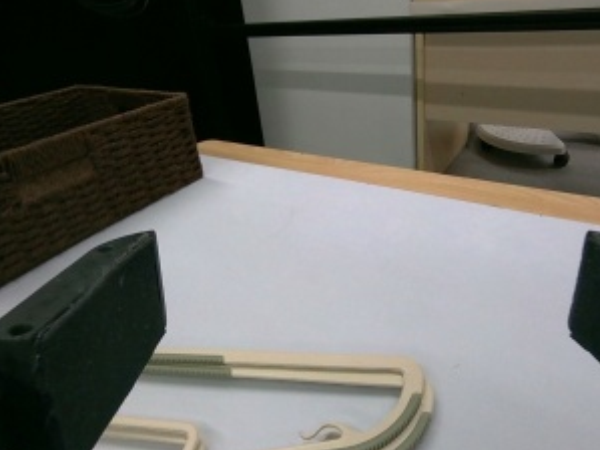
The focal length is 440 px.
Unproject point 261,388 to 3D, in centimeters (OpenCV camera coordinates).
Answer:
(-2.5, 11.1, 30.0)

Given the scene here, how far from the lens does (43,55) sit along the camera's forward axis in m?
1.115

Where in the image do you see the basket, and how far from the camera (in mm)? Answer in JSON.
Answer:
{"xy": [33, 169], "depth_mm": 443}

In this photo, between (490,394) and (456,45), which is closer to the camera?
(490,394)

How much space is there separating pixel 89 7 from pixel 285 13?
0.662 m

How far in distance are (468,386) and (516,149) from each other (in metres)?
1.737

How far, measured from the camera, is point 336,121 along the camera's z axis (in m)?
1.737

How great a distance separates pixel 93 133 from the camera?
0.485 metres

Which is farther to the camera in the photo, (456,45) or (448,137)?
(448,137)

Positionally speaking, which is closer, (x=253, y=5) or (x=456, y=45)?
(x=456, y=45)

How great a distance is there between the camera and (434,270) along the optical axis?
37.9cm

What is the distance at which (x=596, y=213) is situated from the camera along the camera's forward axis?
1.429 feet

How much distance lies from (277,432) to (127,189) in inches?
14.49

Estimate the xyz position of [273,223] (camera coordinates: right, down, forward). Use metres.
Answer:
(-0.028, -0.001, 0.488)

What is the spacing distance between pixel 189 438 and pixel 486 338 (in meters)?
0.209

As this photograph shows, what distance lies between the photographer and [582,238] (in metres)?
0.385

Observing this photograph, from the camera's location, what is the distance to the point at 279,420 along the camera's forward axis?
27.6 cm

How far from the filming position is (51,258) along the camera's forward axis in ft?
1.588
